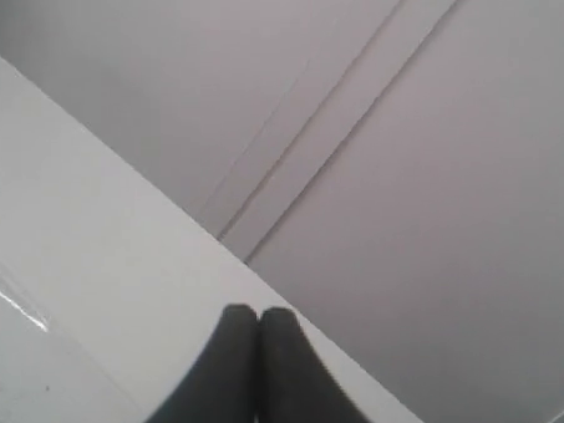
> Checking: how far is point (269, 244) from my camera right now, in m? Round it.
Roughly 1.04 m.
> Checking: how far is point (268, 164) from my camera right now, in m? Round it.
Roughly 1.01 m.
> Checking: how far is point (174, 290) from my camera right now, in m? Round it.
Roughly 0.51 m.
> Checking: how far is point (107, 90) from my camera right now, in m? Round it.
Roughly 1.06 m.
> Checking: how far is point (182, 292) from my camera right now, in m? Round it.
Roughly 0.52 m.
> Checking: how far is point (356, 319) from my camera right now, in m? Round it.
Roughly 1.02 m.
